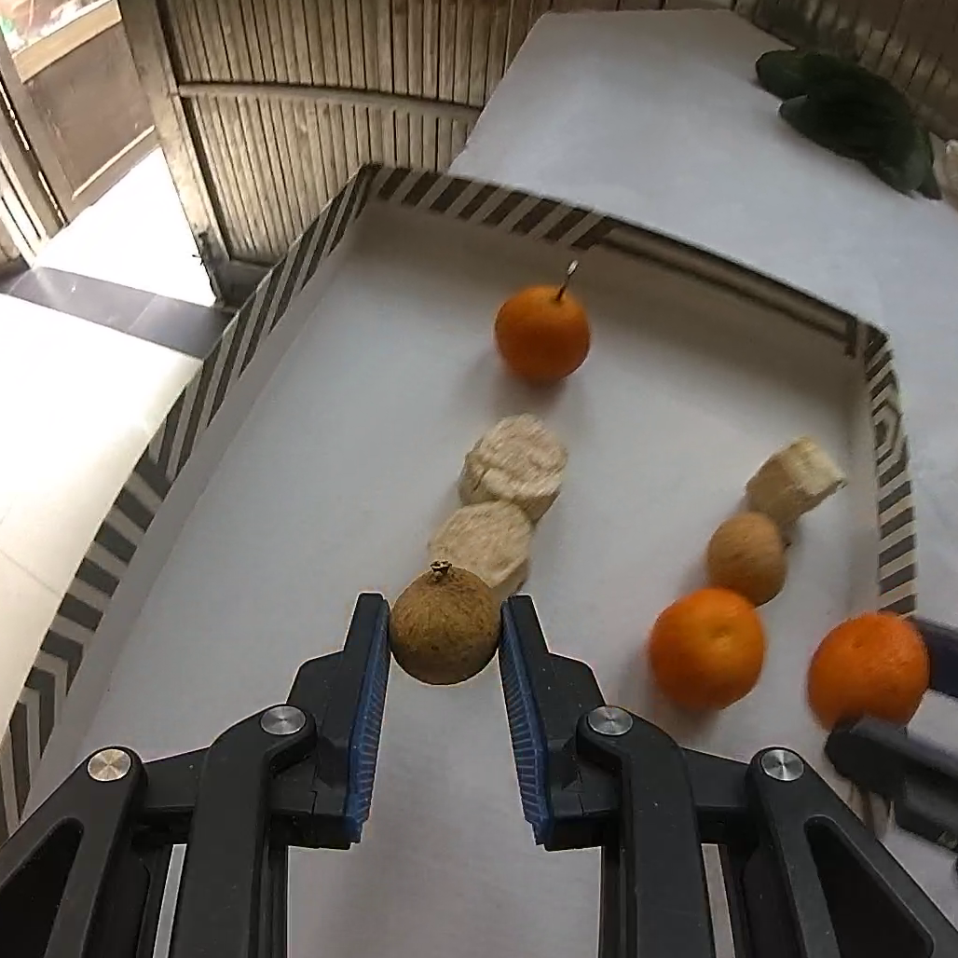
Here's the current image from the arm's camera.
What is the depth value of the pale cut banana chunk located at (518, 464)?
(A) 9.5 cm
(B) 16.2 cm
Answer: (B) 16.2 cm
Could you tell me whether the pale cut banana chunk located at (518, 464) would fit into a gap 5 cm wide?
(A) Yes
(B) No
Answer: (A) Yes
